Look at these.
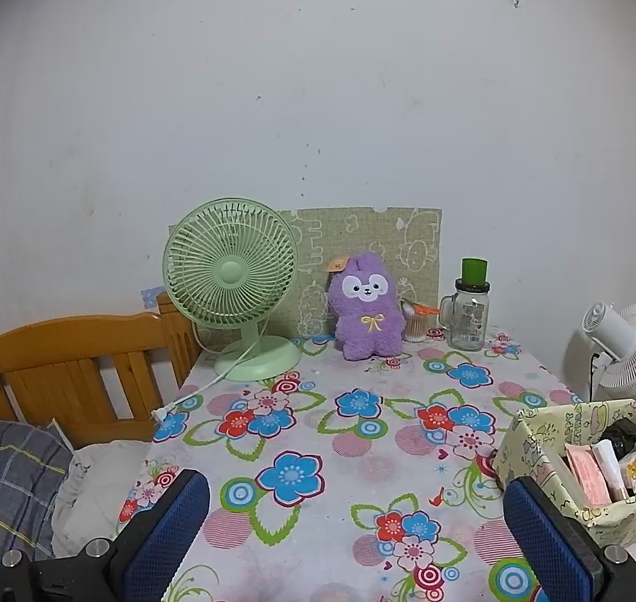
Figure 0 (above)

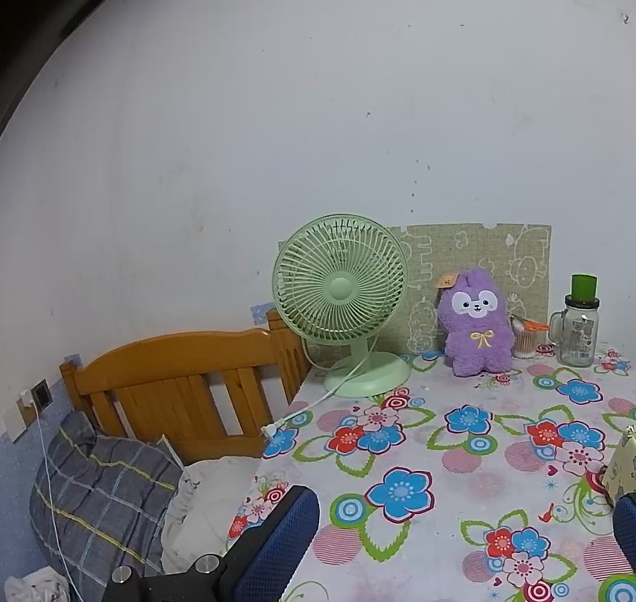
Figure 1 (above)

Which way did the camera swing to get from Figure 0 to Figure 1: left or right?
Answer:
Left
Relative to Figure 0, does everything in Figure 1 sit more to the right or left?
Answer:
Right
